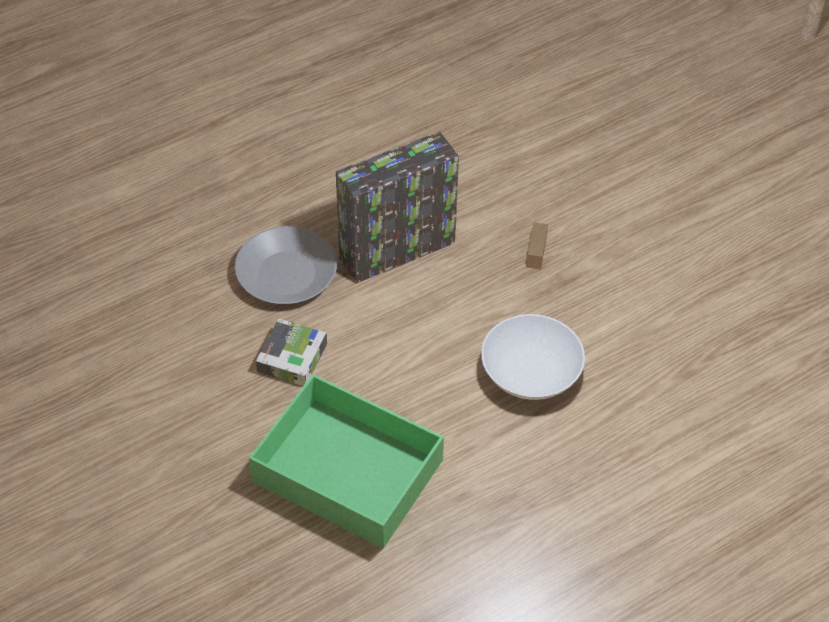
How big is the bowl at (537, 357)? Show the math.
Actual span: about 14.9 cm
Edges: (482, 357), (584, 357)
Apparent span = 584 - 482 = 102 px
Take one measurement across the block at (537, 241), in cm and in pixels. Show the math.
Actual span: about 7.4 cm
Edges: (533, 267), (541, 223)
Apparent span = sqrt((541 - 533)^2 + (267 - 223)^2) = 45 px
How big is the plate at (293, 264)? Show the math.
Actual span: about 15.6 cm
Edges: (235, 264), (336, 264)
Apparent span = 336 - 235 = 101 px
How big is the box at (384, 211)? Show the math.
Actual span: about 19.2 cm
Edges: (338, 230), (456, 184)
Apparent span = sqrt((456 - 338)^2 + (230 - 184)^2) = 127 px
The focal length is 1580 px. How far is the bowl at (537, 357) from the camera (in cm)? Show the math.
Depth = focal length * actual span / apparent span = 1580 * 14.9 / 102 = 230.8 cm
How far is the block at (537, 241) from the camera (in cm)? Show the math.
Depth = focal length * actual span / apparent span = 1580 * 7.4 / 45 = 259.8 cm
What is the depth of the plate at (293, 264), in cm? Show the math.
Depth = focal length * actual span / apparent span = 1580 * 15.6 / 101 = 244.0 cm
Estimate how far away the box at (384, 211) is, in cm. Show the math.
Depth = focal length * actual span / apparent span = 1580 * 19.2 / 127 = 238.9 cm
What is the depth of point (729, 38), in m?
2.802
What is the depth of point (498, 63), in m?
2.755
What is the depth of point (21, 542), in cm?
215.0
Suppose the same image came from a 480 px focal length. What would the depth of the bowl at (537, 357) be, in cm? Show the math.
Depth = focal length * actual span / apparent span = 480 * 14.9 / 102 = 70.1 cm
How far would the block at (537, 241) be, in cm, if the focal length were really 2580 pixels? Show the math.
Depth = focal length * actual span / apparent span = 2580 * 7.4 / 45 = 424.3 cm
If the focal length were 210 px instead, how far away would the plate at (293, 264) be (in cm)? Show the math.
Depth = focal length * actual span / apparent span = 210 * 15.6 / 101 = 32.4 cm
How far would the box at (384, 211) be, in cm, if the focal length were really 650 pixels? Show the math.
Depth = focal length * actual span / apparent span = 650 * 19.2 / 127 = 98.3 cm
